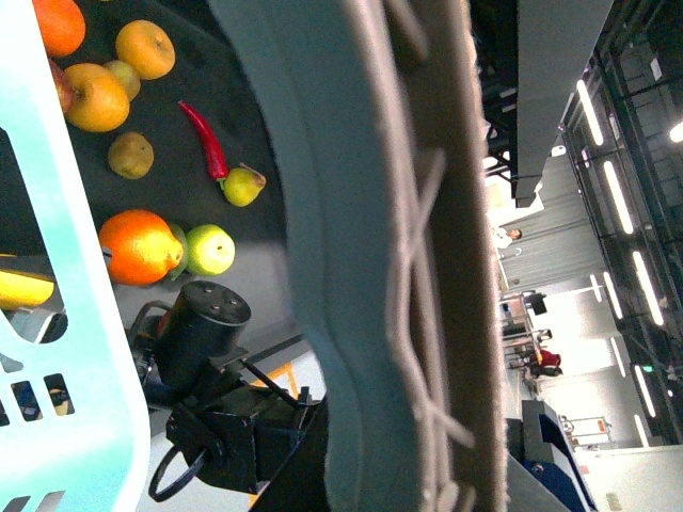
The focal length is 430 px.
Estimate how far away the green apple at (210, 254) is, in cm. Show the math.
Actual size ≈ 7.5 cm
Edges: (210, 224), (210, 275)
Size in pixels = 275 - 224 = 51 px
Depth = focal length * actual size / size in pixels = 430 * 7.5 / 51 = 63.2 cm
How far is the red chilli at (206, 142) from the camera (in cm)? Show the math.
Actual size ≈ 13.4 cm
Edges: (191, 106), (222, 178)
Size in pixels = sqrt((222 - 191)^2 + (178 - 106)^2) = 78 px
Depth = focal length * actual size / size in pixels = 430 * 13.4 / 78 = 73.9 cm
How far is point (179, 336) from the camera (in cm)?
32.8
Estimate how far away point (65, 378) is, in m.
0.203
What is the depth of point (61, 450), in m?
0.205
